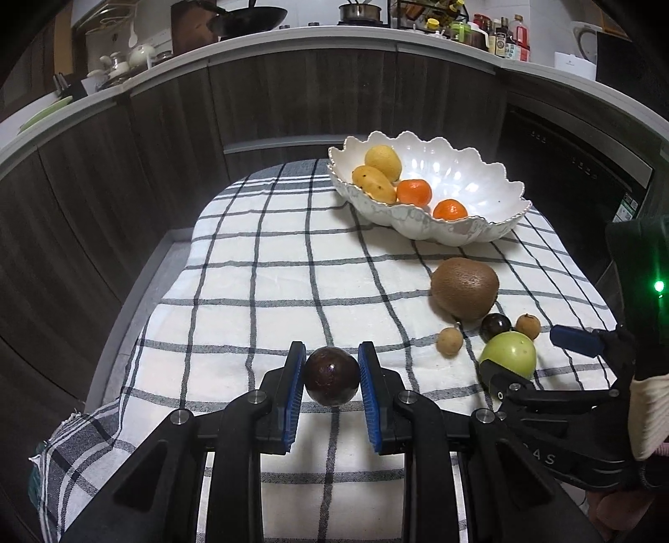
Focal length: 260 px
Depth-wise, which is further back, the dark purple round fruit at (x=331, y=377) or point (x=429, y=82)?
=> point (x=429, y=82)
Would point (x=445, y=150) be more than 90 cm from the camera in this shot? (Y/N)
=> N
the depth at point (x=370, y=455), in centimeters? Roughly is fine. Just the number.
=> 14
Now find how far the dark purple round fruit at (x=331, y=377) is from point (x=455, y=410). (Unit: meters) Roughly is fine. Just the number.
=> 0.12
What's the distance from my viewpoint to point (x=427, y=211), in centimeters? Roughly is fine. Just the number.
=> 32
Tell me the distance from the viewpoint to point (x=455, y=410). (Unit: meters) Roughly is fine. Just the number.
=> 0.16
